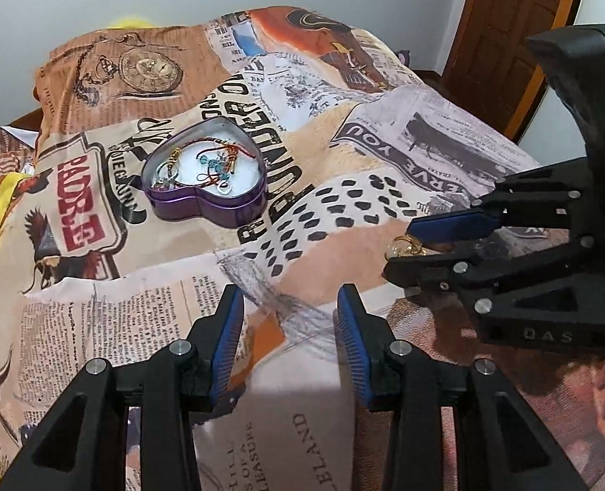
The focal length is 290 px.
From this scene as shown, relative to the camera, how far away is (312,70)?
39.6 centimetres

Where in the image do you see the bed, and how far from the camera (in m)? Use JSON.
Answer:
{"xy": [433, 142], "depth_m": 0.275}

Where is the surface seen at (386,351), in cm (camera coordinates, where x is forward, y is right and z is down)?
(8.0, 2.5, 3.2)

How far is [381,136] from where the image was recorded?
0.245m

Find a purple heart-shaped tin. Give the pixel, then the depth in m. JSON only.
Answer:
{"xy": [208, 178], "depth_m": 0.216}

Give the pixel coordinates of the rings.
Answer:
(404, 246)

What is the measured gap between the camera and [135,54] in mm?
394

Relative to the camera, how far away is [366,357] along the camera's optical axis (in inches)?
3.18

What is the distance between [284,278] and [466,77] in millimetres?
2182

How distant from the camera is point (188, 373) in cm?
7.3

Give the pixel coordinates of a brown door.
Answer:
(523, 10)

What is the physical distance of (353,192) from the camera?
0.636 ft

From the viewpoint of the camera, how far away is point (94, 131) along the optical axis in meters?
0.341

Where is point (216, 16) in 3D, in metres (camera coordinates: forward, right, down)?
(0.989, -0.394, -1.048)

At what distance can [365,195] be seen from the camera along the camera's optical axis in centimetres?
19.3

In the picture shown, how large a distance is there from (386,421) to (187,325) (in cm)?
12.8

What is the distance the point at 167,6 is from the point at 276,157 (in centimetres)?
123.9

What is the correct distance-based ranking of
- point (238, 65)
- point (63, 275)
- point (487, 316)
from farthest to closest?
point (238, 65)
point (63, 275)
point (487, 316)

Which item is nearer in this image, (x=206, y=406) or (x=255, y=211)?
(x=206, y=406)

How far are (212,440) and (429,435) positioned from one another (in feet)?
0.405
